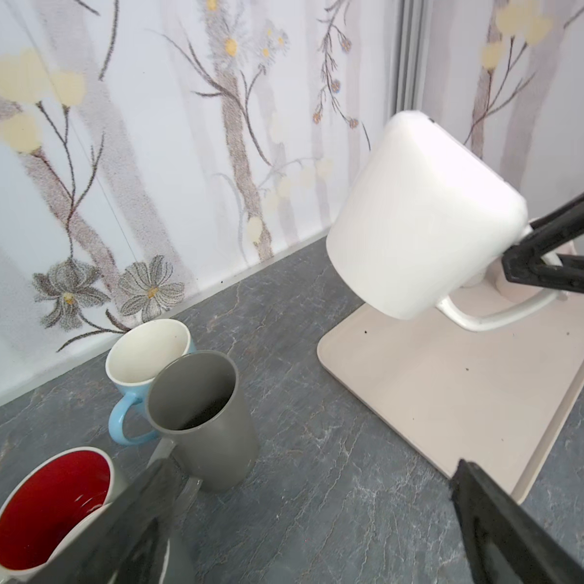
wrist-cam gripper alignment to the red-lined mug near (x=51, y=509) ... left 22.5 cm and down 19.5 cm
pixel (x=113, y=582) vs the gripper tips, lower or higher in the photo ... lower
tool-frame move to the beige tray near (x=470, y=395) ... right 18.7 cm, down 19.5 cm and forward 23.3 cm
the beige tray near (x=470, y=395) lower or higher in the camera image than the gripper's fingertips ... higher
